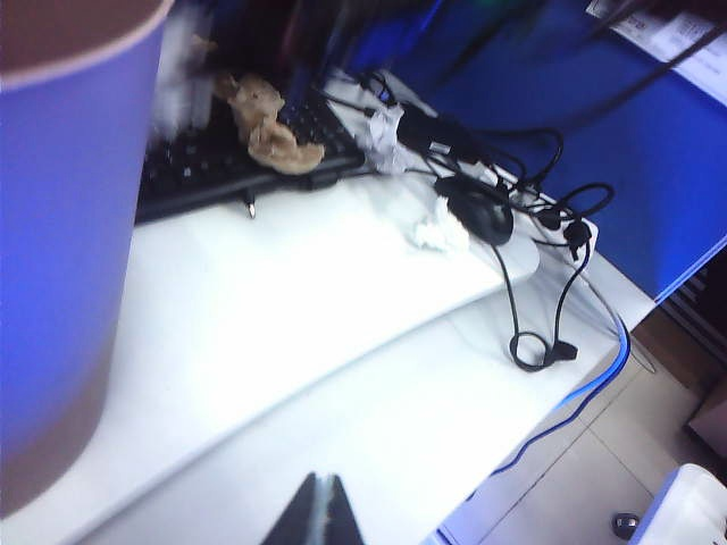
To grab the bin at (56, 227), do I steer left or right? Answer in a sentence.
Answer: In the photo, the bin at (56, 227) is found to the left of the gripper.
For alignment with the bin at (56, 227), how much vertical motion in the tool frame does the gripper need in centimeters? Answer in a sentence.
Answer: To line the gripper up with the bin at (56, 227) in its own frame, it must move 2.0 cm up.
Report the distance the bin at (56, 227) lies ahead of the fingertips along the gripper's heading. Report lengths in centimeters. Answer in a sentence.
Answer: Looking down the gripper's axis, the fingertips are behind the bin at (56, 227) by 6.7 cm.
